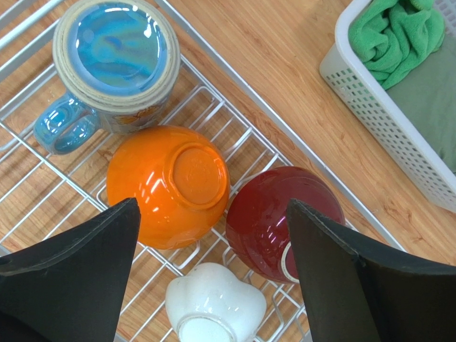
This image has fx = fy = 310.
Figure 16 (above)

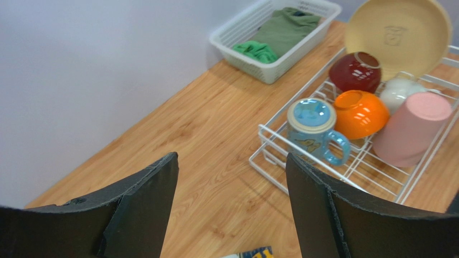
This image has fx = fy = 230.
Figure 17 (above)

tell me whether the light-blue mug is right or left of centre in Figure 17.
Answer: right
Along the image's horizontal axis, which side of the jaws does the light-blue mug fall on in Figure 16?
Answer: left
